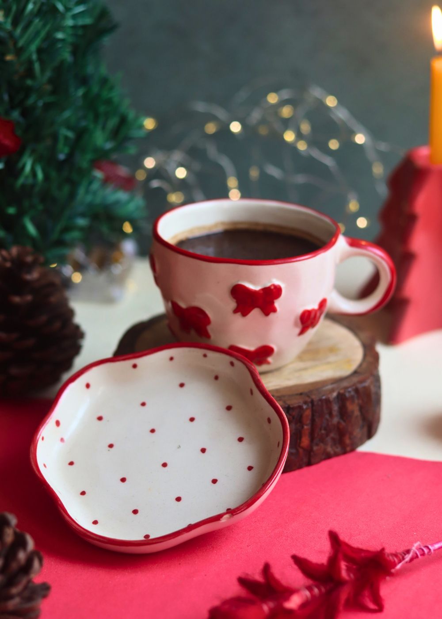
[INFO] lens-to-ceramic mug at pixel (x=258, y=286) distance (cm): 48.5
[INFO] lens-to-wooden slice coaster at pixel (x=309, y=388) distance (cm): 50.9
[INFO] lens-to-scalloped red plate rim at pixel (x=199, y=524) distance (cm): 43.6
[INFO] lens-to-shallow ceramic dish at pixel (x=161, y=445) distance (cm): 47.6
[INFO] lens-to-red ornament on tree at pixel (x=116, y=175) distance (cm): 68.9
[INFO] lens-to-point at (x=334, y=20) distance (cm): 69.0
